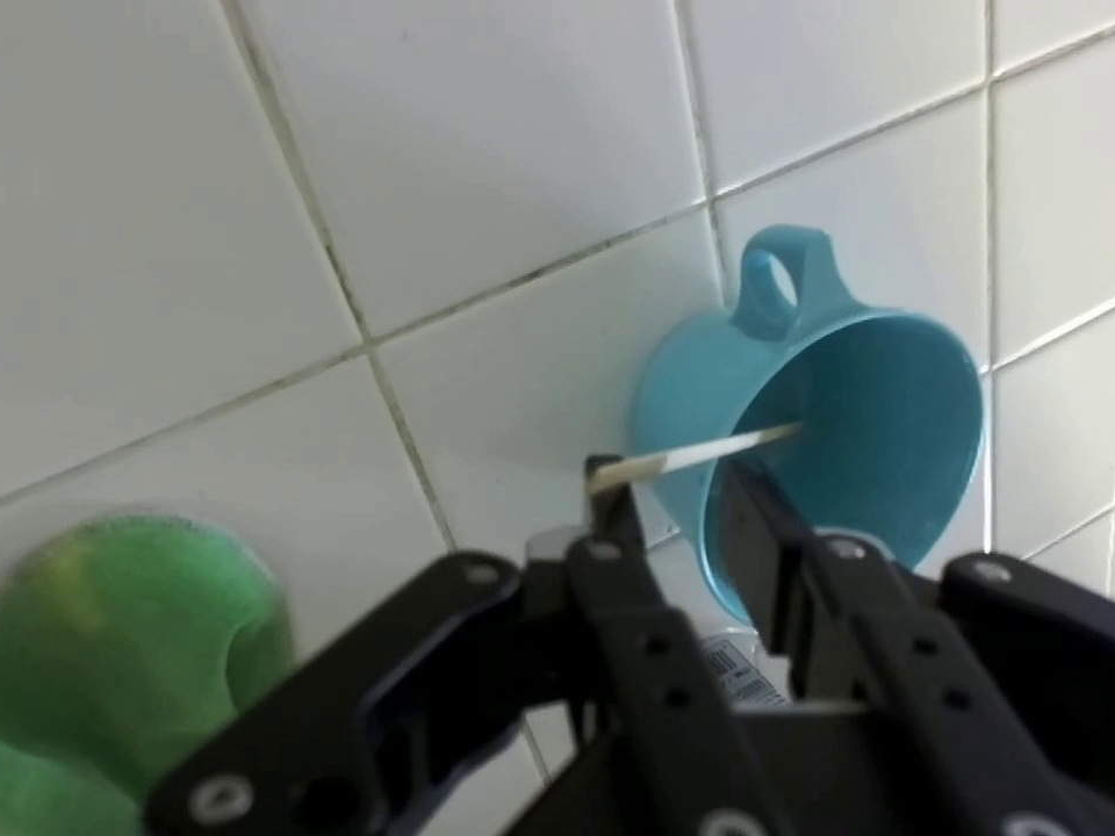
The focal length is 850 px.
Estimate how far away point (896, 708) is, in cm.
8.8
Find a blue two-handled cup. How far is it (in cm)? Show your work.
Location: (690, 384)
Edges: (683, 322), (981, 448)
Span in pixels = sqrt((981 - 683)**2 + (448 - 322)**2) = 324 px
True span ~ 9.2 cm
Depth = focal length * true span / span in pixels = 850 * 9.2 / 324 = 24.1 cm
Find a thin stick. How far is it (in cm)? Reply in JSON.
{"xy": [705, 454], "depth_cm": 21.9}
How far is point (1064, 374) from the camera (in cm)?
35.5
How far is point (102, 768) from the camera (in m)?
0.229
